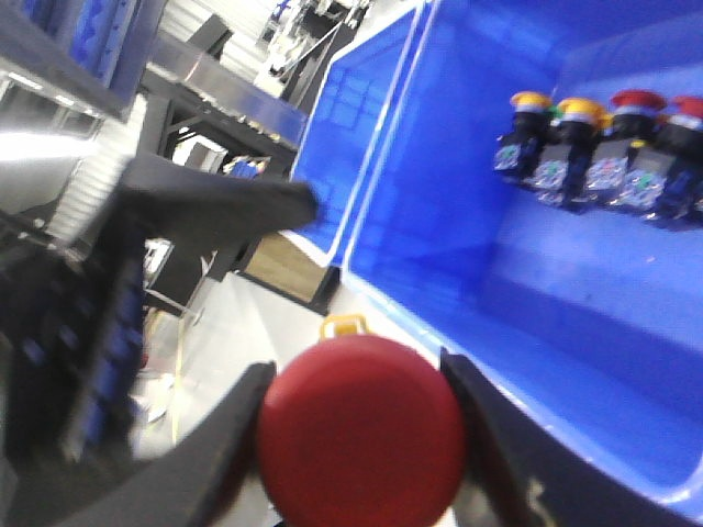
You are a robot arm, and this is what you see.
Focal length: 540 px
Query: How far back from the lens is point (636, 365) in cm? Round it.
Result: 39 cm
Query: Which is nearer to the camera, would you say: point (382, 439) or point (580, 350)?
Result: Point (382, 439)
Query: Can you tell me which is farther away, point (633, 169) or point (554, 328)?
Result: Point (554, 328)
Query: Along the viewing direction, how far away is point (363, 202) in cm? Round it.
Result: 61 cm
